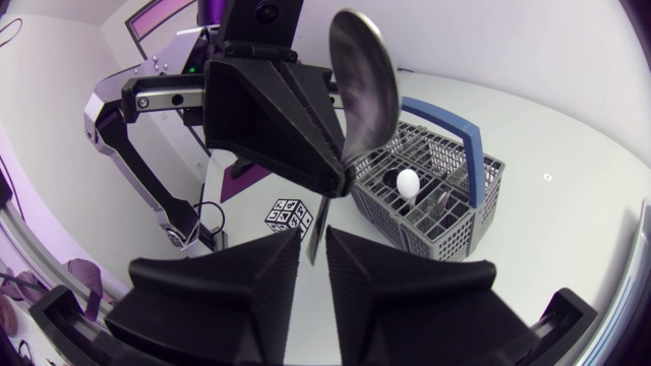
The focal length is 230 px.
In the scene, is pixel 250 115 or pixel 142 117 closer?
pixel 250 115

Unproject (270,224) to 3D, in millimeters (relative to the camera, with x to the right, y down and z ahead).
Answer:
(-91, 104, 441)

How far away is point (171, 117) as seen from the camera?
7.664 ft

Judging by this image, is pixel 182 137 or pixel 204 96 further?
pixel 182 137

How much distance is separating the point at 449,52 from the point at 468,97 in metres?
0.197

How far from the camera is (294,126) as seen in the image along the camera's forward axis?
0.080 m

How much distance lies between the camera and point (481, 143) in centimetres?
17.0

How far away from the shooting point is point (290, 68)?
108mm

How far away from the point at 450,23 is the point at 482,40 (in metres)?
0.125

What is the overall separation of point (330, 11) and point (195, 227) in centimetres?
127.3

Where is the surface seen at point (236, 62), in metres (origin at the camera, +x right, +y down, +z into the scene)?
(-0.037, -0.050, 0.094)

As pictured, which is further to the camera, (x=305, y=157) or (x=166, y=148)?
(x=166, y=148)

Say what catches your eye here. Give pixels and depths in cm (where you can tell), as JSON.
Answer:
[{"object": "blue handle", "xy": [448, 117], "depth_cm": 18.4}, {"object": "spoon", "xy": [363, 81]}]

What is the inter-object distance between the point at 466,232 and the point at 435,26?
2.322ft

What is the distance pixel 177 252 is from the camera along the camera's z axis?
1.654 meters

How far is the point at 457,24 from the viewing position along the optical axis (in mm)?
509

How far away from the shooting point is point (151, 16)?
182.1cm

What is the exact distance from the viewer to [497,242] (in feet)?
0.827
